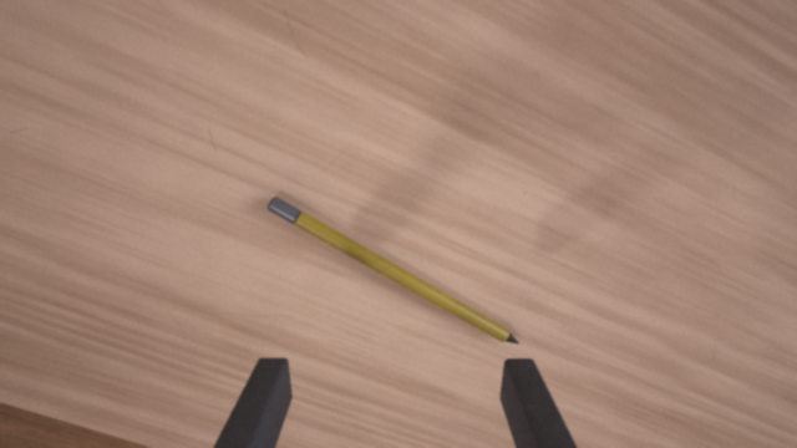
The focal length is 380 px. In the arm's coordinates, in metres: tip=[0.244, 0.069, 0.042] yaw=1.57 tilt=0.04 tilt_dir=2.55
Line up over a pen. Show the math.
Pen: at (387, 269)
Spot straight below the gripper: (393, 286)
Offset right in the image ≈ -0.003 m
Offset up in the image ≈ 0.012 m
Image right, in the arm's axes = (cos(yaw), sin(yaw)) = (cos(1.57), sin(1.57)) = (0.001, 1.000)
Image up, in the arm's axes = (-sin(yaw), cos(yaw)) = (-1.000, 0.001)
Move = offset right × image right + offset up × image up = -0.003 × (0.001, 1.000) + 0.012 × (-1.000, 0.001) = (-0.012, -0.003) m
Goal = tip + move = (0.244, 0.069) + (-0.012, -0.003) = (0.232, 0.066) m
Distance to move = √((-0.012)² + (-0.003)²) = 0.012 m
Lined up before the move (within 0.02 m)? 0.012 < 0.02, so yes
